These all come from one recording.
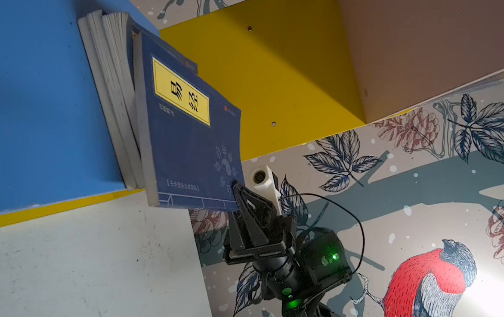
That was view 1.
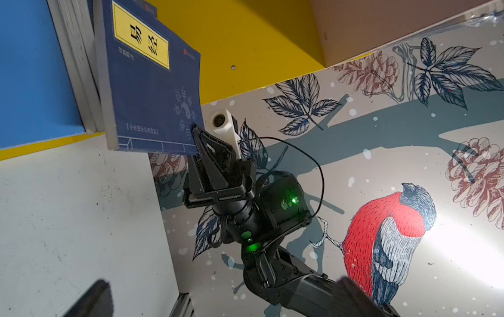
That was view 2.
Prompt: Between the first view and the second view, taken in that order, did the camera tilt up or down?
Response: Down

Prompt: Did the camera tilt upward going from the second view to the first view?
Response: Yes

